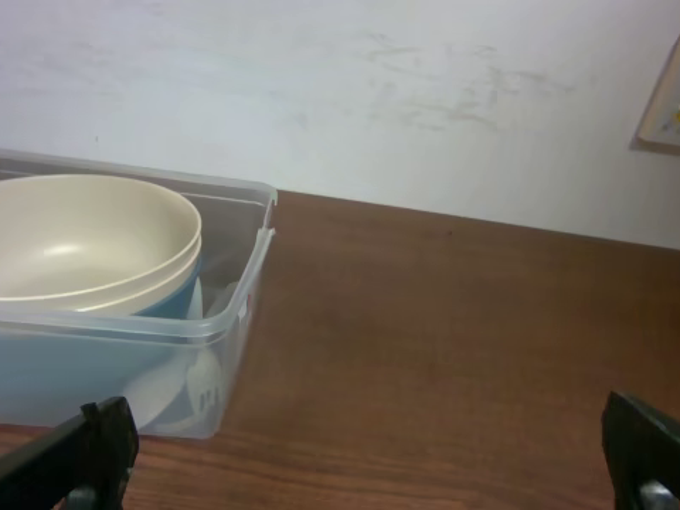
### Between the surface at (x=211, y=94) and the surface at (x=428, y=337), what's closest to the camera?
the surface at (x=428, y=337)

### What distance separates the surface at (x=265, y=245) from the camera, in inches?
12.1 inches

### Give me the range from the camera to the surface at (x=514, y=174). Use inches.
23.3 inches

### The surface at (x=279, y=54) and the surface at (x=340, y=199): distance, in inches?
7.6 inches

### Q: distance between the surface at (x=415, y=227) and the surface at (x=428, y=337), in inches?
8.4 inches

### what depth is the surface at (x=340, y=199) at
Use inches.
24.5 inches

